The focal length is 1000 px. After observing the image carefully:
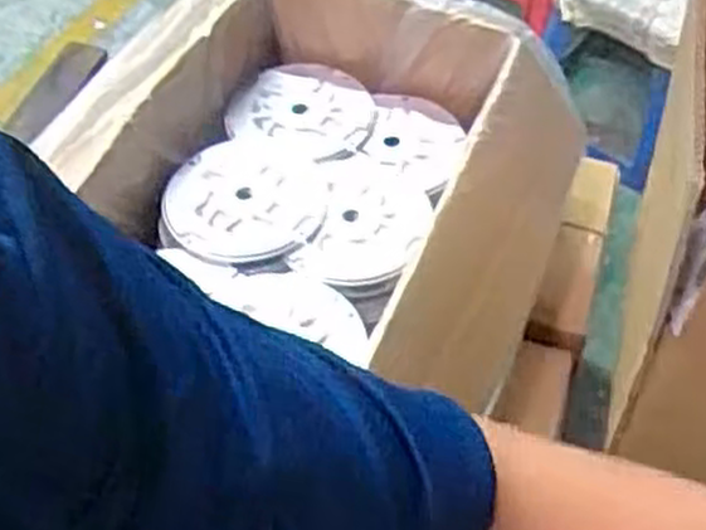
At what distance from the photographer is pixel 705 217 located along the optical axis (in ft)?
2.261

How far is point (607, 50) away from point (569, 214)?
0.959 m

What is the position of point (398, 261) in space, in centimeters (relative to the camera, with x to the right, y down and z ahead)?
(3.8, -0.3, 84.0)

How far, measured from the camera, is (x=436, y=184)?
2.902ft

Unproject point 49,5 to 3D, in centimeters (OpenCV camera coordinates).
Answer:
(-64.2, -54.9, 210.3)

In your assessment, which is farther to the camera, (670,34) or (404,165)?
(670,34)

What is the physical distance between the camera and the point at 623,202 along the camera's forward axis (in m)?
1.828

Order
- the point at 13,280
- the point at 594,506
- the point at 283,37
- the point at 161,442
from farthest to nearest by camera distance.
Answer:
the point at 283,37
the point at 594,506
the point at 161,442
the point at 13,280

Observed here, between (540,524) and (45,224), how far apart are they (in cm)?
20.1

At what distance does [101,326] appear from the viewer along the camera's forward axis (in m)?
0.264

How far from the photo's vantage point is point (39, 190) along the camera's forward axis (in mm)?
266

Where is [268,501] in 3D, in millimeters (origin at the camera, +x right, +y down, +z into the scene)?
(-25, 69, 294)

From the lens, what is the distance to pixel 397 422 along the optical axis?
0.330m

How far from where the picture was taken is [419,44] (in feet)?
3.045

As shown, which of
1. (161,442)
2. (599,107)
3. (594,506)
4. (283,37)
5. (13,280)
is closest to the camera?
(13,280)

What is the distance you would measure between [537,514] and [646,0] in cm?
148.2

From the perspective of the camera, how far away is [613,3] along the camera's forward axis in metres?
1.651

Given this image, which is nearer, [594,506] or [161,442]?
[161,442]

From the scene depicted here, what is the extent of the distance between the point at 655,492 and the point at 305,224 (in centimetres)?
51.7

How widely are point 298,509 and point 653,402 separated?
42.1cm

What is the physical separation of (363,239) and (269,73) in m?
0.216

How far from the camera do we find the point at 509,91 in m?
0.855
